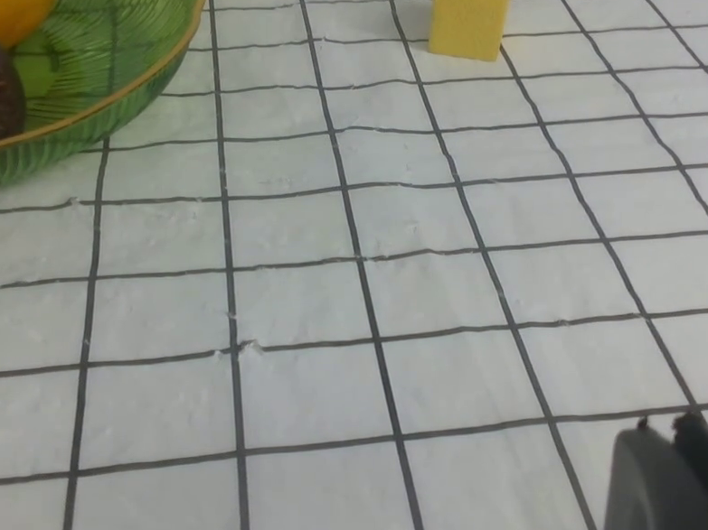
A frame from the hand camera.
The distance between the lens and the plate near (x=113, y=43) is 40.4 centimetres.
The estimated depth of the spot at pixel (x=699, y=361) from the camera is 27.1 centimetres.
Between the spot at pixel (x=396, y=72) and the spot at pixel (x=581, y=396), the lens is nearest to the spot at pixel (x=581, y=396).
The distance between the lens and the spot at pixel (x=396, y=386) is 26.3 centimetres.
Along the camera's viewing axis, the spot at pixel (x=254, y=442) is 24.6 centimetres out.
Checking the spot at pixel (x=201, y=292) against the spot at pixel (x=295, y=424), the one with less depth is the spot at pixel (x=295, y=424).
